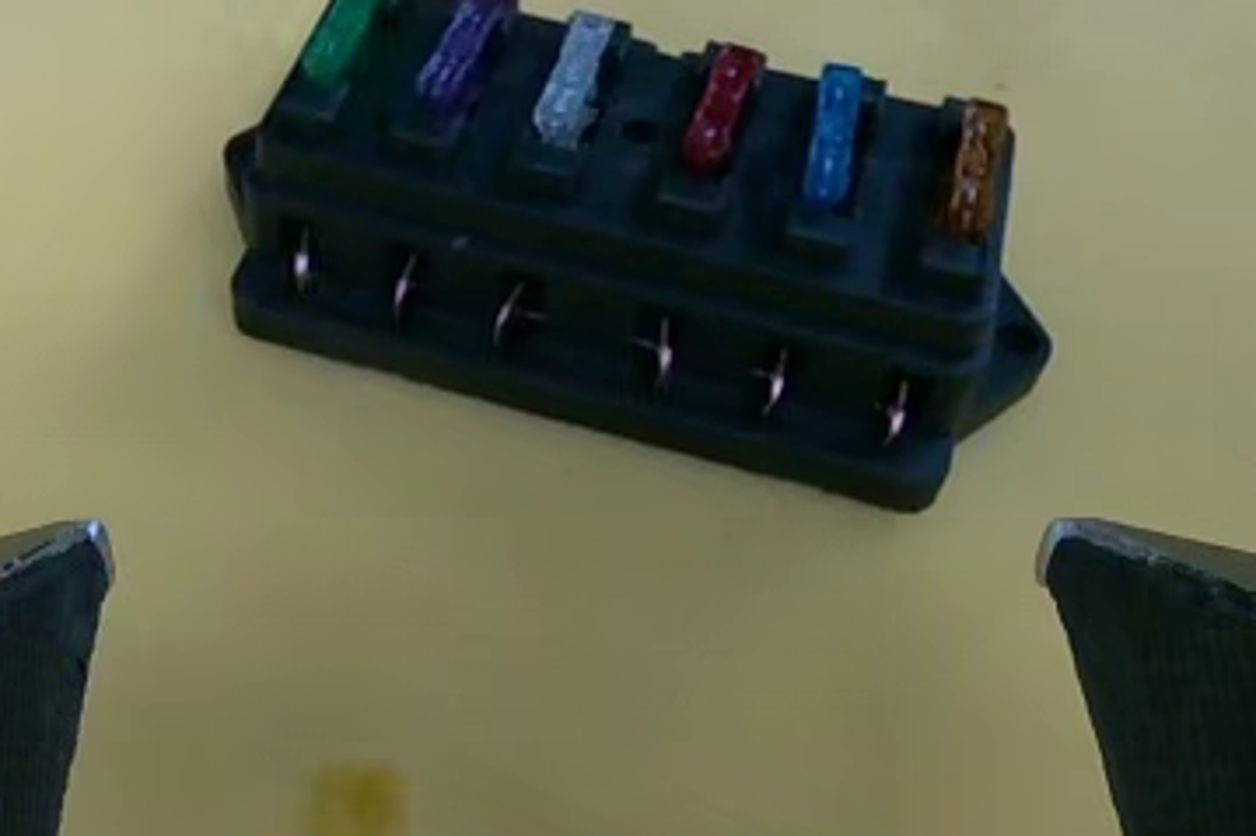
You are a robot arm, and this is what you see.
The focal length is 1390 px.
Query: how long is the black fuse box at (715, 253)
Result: 0.103 metres
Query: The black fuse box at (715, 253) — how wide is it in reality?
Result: 0.049 metres
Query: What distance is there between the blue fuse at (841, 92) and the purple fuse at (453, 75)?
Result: 0.046 metres
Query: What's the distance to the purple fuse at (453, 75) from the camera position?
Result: 0.165 metres
